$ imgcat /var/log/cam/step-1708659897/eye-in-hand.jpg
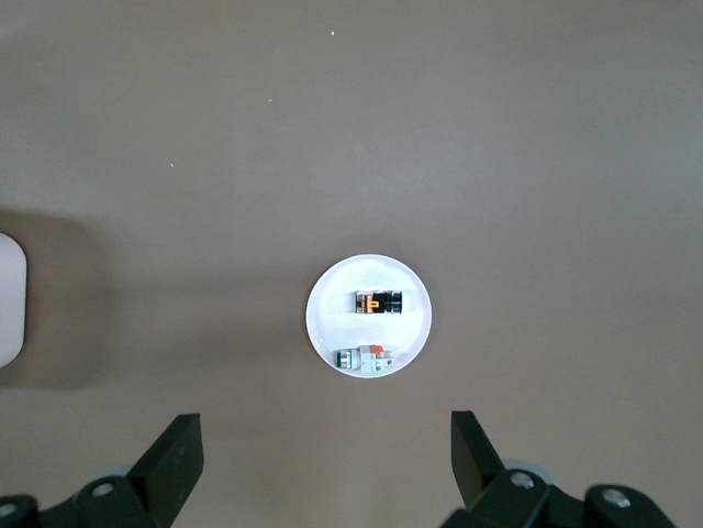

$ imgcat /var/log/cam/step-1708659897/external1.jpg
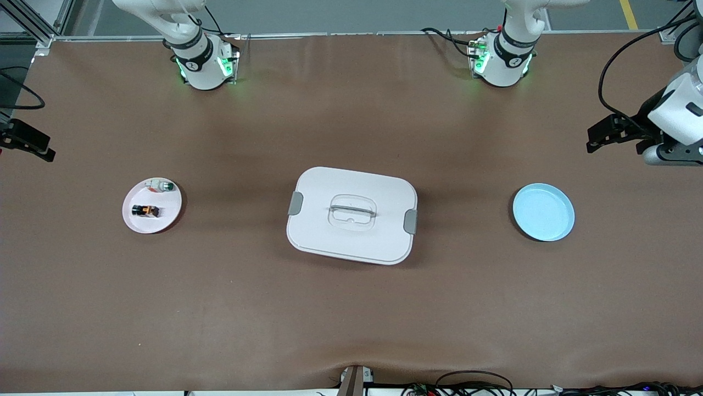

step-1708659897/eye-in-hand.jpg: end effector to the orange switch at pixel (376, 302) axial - 43.5 cm
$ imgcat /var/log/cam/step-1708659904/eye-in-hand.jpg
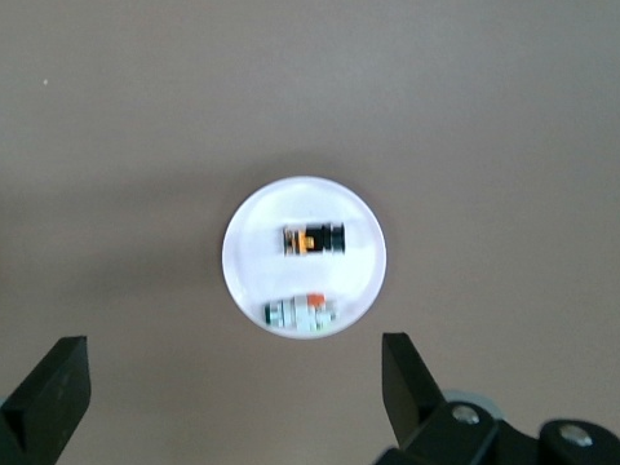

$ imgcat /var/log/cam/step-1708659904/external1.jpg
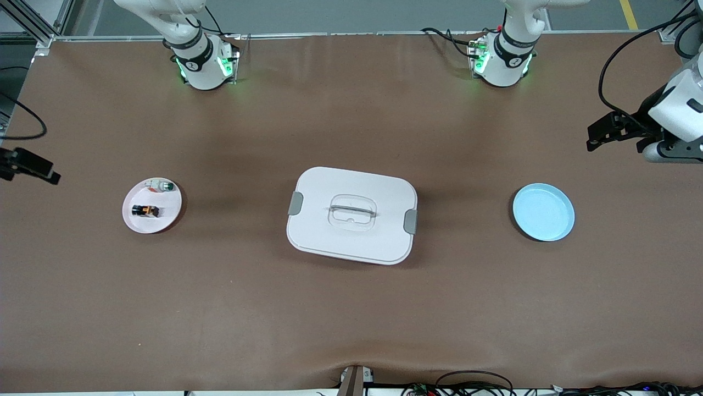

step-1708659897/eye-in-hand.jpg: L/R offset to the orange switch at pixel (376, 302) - Right: 4.6 cm
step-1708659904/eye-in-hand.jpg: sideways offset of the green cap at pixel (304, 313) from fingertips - Right: 5.5 cm
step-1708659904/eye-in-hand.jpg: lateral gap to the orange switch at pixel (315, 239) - Right: 6.7 cm
